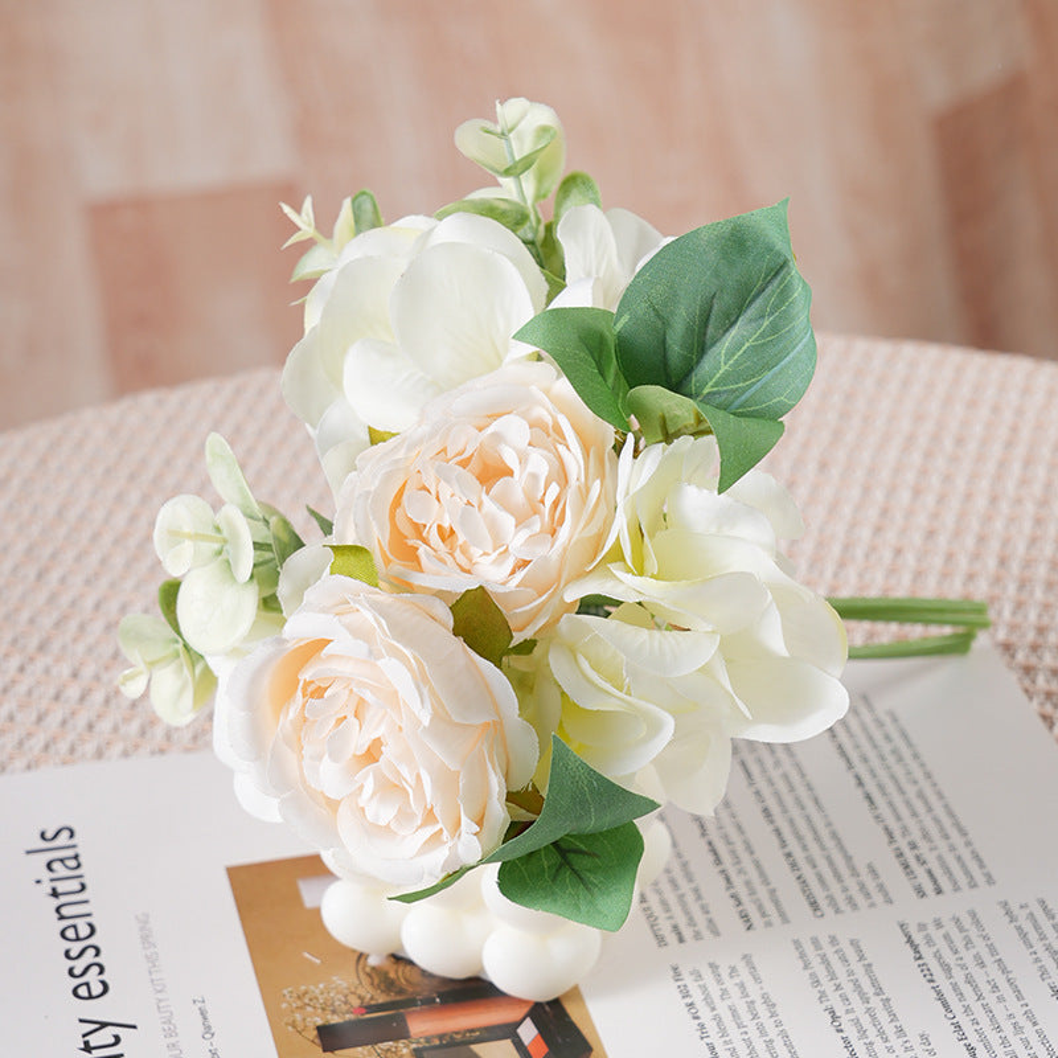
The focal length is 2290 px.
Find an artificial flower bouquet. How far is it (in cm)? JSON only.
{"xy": [509, 562], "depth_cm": 57.8}
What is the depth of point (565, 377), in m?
0.594
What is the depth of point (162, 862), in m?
0.711
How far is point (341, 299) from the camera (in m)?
0.625
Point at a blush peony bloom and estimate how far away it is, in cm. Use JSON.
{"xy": [376, 734], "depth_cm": 57.1}
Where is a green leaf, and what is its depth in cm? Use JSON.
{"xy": [564, 817], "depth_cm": 58.0}
